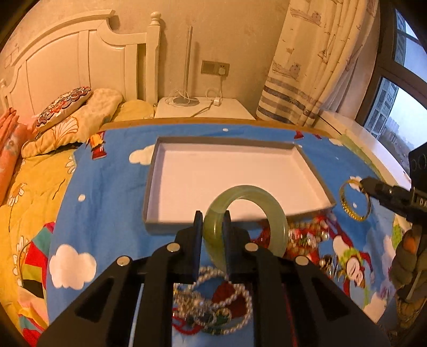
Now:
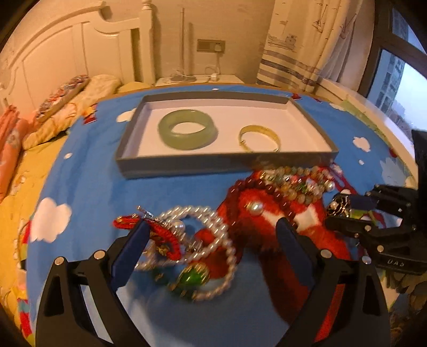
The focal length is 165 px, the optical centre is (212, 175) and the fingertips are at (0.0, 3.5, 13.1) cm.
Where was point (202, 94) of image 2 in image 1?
[215, 140]
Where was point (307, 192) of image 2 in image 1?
[306, 246]
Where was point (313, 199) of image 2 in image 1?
[311, 250]
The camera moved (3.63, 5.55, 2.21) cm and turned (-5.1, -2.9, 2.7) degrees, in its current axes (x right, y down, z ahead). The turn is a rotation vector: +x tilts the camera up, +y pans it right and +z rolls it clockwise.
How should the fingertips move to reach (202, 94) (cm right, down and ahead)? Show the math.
Match in image 1: (215, 140)
Lens distortion: too large to triangulate
Depth by eye ≈ 27.4 cm
Right of the camera ≈ -2.0 cm
Down from the camera ≈ -14.8 cm
Offset = (right, down, depth) − fingertips = (-2.0, -14.8, 27.4) − (0.0, 3.5, 13.1) = (-2.0, -18.3, 14.3) cm
Would the fingertips close on that exact spot? no
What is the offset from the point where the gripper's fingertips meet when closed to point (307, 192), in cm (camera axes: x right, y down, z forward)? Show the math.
Match in image 1: (306, 246)
Lens distortion: too large to triangulate
Depth by eye ≈ 16.4 cm
Right of the camera ≈ 10.7 cm
Down from the camera ≈ 1.9 cm
Offset = (right, down, depth) − fingertips = (10.7, 1.9, 16.4) − (0.0, 3.5, 13.1) = (10.7, -1.6, 3.3) cm
Would the fingertips close on that exact spot? no
